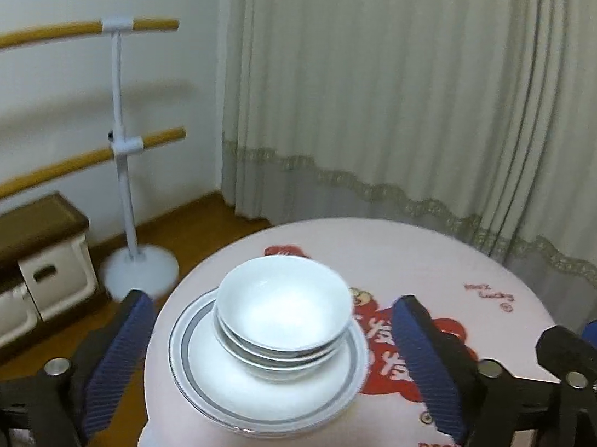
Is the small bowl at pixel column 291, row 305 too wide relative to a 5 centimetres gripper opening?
yes

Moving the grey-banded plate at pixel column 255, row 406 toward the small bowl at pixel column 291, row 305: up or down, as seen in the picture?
up

